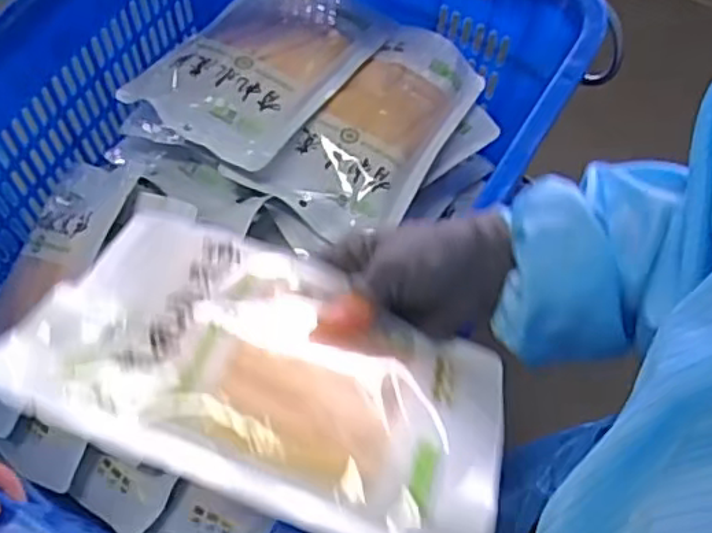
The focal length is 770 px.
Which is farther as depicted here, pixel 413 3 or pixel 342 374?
pixel 413 3

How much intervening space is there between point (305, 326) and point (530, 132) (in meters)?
0.281

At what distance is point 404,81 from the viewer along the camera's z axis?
0.752 meters

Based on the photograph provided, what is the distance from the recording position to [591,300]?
1.356 ft

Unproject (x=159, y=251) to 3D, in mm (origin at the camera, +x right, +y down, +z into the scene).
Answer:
(-118, -9, 455)

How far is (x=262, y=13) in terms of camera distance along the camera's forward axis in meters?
0.775

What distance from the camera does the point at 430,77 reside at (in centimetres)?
76.5

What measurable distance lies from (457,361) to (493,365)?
0.087 feet

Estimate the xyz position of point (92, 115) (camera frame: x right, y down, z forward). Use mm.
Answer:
(-267, -153, 768)

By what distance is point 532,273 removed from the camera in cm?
40.8

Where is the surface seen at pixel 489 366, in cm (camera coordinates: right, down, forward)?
(8.0, 6.0, 46.5)

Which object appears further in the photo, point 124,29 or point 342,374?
point 124,29

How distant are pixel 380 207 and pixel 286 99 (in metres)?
0.133

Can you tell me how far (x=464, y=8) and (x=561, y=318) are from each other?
424 millimetres

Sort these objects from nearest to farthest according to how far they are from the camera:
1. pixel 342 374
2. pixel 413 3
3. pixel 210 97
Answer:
pixel 342 374 < pixel 210 97 < pixel 413 3

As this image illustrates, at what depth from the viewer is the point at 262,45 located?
2.414 ft

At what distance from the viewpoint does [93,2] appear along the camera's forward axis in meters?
0.694

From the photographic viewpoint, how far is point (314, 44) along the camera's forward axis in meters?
0.756

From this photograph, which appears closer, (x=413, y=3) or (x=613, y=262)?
(x=613, y=262)

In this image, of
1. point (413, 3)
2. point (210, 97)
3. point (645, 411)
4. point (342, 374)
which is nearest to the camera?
point (645, 411)

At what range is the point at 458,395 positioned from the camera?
41.8 cm

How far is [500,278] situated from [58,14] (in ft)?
1.522

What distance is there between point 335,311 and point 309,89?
34.9 cm
